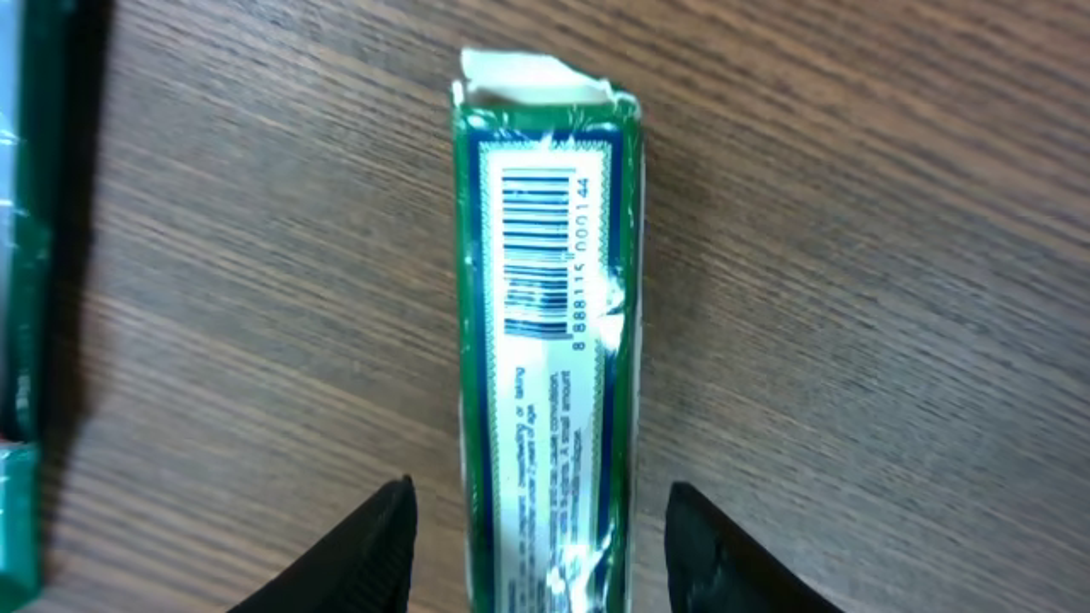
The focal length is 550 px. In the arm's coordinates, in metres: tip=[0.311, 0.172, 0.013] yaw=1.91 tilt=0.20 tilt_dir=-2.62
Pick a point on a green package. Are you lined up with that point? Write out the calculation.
Green package: at (547, 120)
Going straight down, the gripper lands at: (538, 507)
Offset right in the image ≈ 0.001 m
Offset up in the image ≈ 0.062 m
Image right, in the arm's axes = (cos(yaw), sin(yaw)) = (cos(1.91), sin(1.91)) = (-0.333, 0.943)
Image up, in the arm's axes = (-sin(yaw), cos(yaw)) = (-0.943, -0.333)
Move = offset right * image right + offset up * image up = 0.001 * (-0.333, 0.943) + 0.062 * (-0.943, -0.333) = (-0.059, -0.020) m
Goal = tip + move = (0.311, 0.172) + (-0.059, -0.020) = (0.252, 0.152) m
Distance to move = sqrt((-0.059)^2 + (-0.020)^2) = 0.062 m
Lined up (within 0.02 m)? 0.062 >= 0.02, so no
